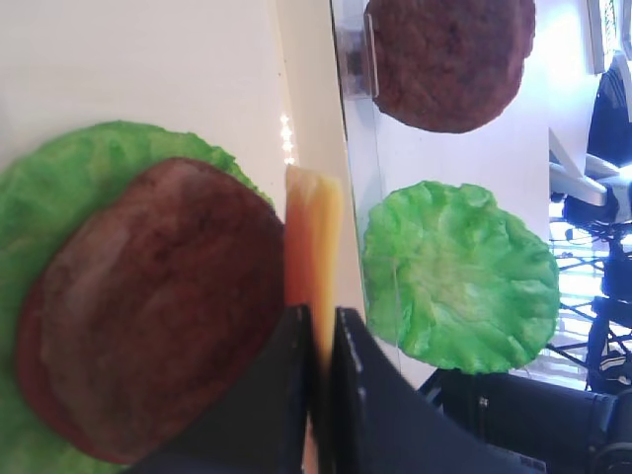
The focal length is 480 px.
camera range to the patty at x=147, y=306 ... 13.5 centimeters
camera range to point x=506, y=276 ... 26.2 centimeters
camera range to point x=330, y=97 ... 22.9 centimeters
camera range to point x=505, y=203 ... 50.8 centimeters
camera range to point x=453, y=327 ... 28.8 centimeters
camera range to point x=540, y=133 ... 58.3 centimeters
